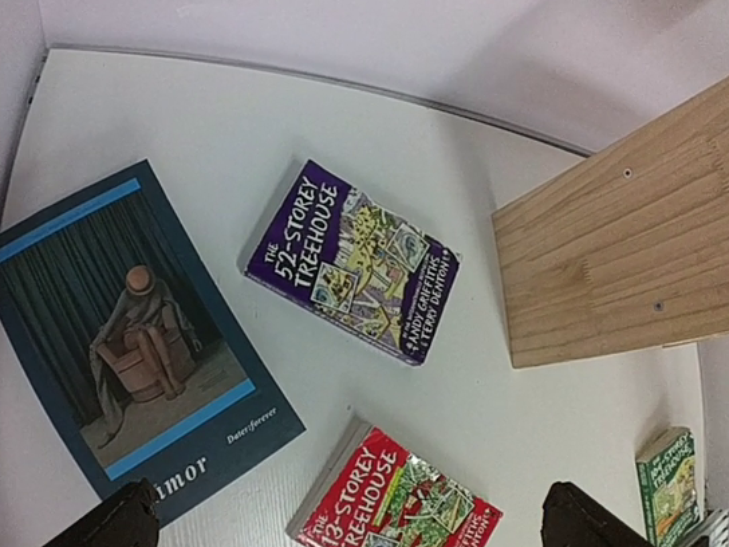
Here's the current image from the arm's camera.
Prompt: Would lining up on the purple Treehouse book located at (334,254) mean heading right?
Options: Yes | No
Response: No

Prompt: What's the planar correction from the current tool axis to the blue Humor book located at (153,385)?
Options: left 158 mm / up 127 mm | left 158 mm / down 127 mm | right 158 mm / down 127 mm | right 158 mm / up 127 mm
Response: left 158 mm / down 127 mm

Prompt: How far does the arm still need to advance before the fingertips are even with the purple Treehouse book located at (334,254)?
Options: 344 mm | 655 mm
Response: 344 mm

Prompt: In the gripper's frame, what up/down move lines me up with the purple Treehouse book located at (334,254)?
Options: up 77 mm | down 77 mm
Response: down 77 mm

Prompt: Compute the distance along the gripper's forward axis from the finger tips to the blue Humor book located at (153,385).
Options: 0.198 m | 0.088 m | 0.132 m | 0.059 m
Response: 0.198 m

